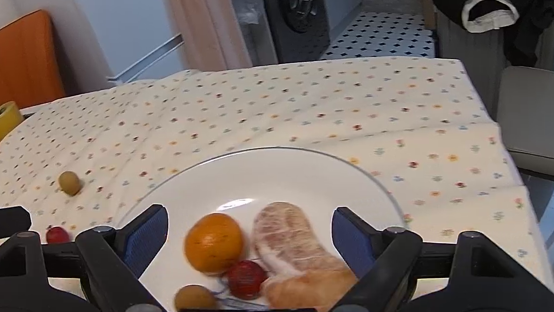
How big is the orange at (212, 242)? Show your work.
Actual size ≈ 3.9 cm
Endpoints: (196, 222), (232, 267)
Size in the image = √((232 − 196)² + (267 − 222)²) = 58 px
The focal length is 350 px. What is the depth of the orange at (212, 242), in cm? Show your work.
Distance = focal length × actual size ÷ size in the image = 350 × 3.9 ÷ 58 = 23.5 cm
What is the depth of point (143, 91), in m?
0.499
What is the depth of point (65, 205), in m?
0.345
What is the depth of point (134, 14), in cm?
107.3
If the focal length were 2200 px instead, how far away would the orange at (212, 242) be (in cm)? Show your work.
Distance = focal length × actual size ÷ size in the image = 2200 × 3.9 ÷ 58 = 147.9 cm
